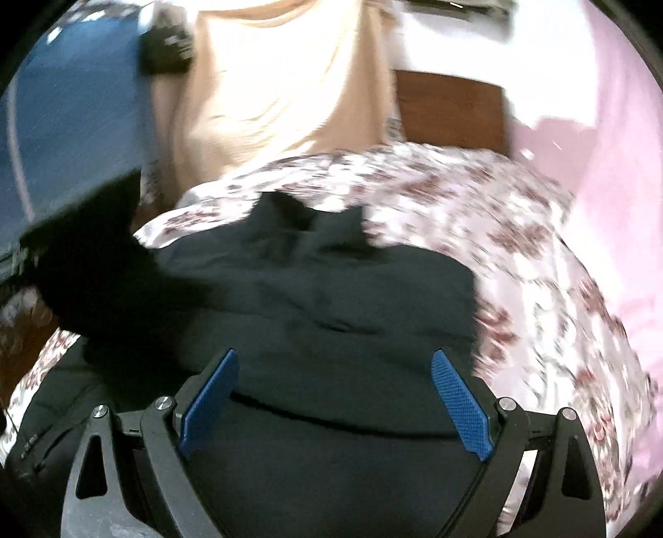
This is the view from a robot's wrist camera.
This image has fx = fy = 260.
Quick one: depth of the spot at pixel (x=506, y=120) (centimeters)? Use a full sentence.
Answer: As far as I can tell, the spot at pixel (x=506, y=120) is 107.1 cm from the camera.
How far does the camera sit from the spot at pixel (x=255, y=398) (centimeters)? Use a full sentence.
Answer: The range from the camera to the spot at pixel (x=255, y=398) is 20.4 cm.
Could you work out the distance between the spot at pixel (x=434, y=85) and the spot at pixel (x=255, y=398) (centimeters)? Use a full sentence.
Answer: The segment joining the spot at pixel (x=434, y=85) and the spot at pixel (x=255, y=398) has a length of 166.7 cm.
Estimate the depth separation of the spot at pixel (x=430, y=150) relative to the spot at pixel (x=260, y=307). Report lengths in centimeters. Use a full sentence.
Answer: The distance from the camera to the spot at pixel (x=430, y=150) exceeds that to the spot at pixel (x=260, y=307) by 82.1 cm.
